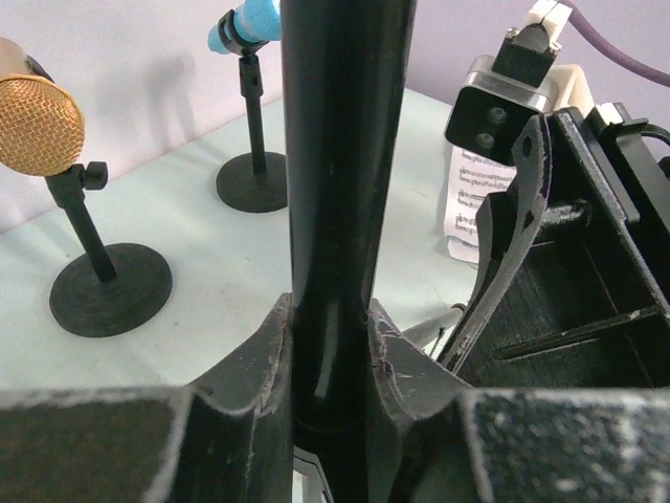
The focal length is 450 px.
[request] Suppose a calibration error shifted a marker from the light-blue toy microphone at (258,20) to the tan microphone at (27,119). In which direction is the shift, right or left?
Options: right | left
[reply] left
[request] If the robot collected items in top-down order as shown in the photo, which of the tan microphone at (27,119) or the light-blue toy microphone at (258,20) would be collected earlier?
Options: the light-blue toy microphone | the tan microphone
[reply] the light-blue toy microphone
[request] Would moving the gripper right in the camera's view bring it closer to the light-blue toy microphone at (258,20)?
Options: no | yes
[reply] no
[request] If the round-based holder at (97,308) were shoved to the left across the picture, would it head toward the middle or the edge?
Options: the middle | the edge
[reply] the edge
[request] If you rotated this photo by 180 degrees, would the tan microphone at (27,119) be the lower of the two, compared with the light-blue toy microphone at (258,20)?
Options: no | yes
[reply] no
